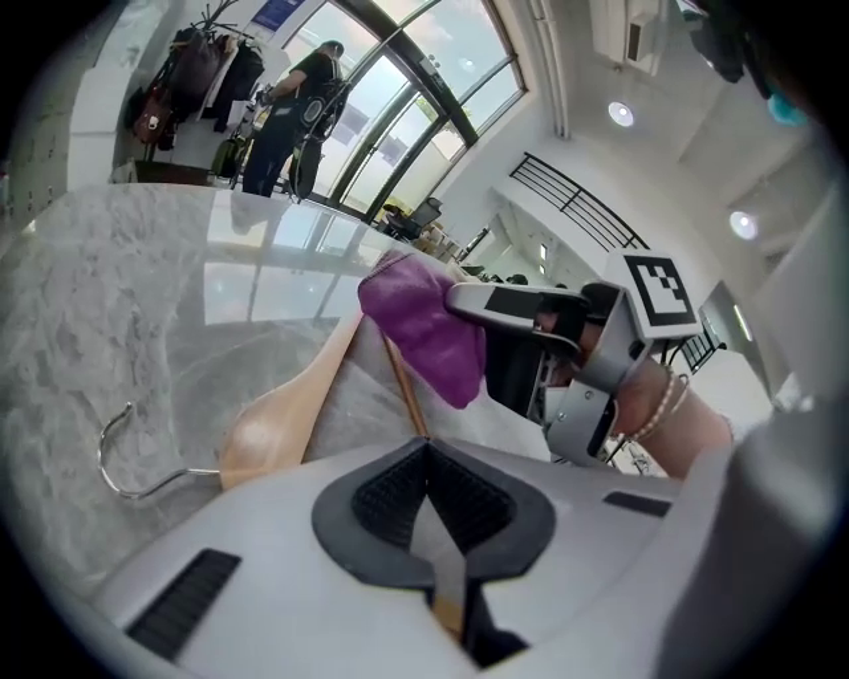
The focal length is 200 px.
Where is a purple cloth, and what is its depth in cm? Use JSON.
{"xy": [402, 296], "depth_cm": 15.3}
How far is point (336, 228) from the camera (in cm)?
37.6
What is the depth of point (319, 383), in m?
0.130
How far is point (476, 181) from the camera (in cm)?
372.7
